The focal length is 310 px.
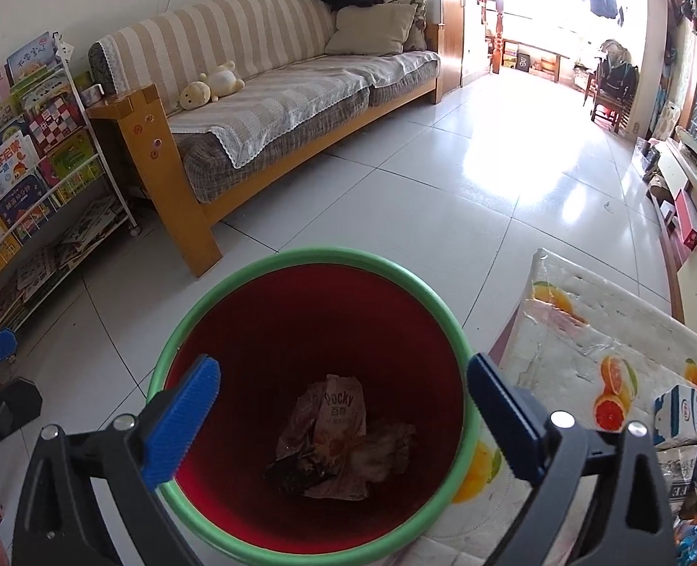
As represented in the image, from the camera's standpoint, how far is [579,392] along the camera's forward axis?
190 millimetres

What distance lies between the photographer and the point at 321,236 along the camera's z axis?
38.26 inches

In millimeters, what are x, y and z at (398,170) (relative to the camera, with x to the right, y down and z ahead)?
(209, -467, 1209)

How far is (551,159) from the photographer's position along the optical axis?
1296 millimetres

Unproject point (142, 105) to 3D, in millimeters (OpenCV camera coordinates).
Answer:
(-470, -399, 498)

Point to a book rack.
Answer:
(11, 156)

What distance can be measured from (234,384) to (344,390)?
13.5 cm

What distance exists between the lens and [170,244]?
100.1cm

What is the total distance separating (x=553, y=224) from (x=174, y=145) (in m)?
1.266

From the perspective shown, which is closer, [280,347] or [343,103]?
[280,347]

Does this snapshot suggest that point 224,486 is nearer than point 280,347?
Yes

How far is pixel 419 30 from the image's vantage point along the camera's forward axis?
135.1cm

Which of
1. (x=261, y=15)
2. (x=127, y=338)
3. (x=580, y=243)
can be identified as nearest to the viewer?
(x=127, y=338)

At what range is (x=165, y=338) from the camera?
2.469ft

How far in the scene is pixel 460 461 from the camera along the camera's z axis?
150 mm

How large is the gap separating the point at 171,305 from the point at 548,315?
93.1 cm

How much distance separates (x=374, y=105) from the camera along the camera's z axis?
1.211 metres

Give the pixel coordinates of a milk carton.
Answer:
(691, 411)

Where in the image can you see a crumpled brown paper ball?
(389,449)

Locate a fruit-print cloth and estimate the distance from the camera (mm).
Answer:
(596, 336), 218 mm

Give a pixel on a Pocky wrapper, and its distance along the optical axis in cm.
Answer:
(341, 406), 35.2 cm

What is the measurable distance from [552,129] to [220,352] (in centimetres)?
232.3
